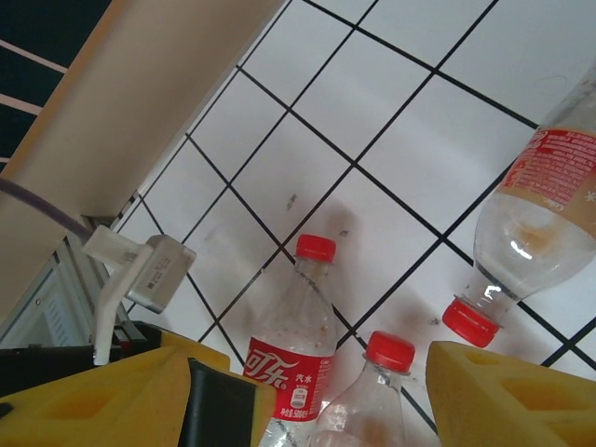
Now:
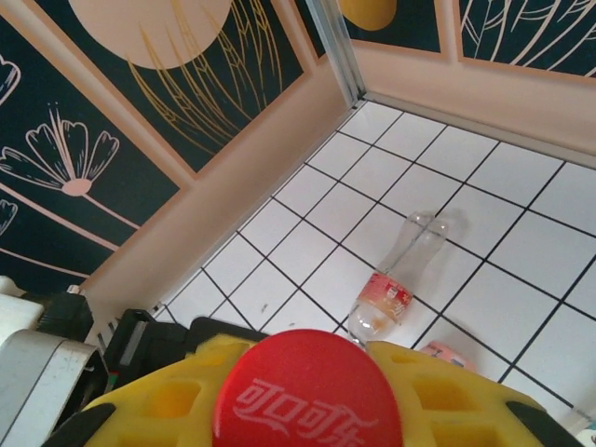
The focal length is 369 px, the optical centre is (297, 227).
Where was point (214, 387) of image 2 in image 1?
on the gripper
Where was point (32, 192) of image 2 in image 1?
out of view
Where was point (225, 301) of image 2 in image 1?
[226, 189]
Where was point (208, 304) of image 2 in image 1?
[200, 194]
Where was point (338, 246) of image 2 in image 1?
[432, 75]
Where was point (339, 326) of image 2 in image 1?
[442, 240]
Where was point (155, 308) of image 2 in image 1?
[130, 201]
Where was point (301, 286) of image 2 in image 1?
[357, 160]
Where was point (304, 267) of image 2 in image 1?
[361, 123]
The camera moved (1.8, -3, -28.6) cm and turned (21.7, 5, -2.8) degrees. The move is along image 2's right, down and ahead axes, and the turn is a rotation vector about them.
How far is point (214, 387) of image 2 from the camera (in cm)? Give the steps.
Same point in image 1: it moves with the camera, so can't triangulate
Depth by eye ≈ 6.9 cm
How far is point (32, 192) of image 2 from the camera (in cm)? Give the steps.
Same point in image 1: out of view, so can't triangulate
Depth by eye ≈ 56.0 cm
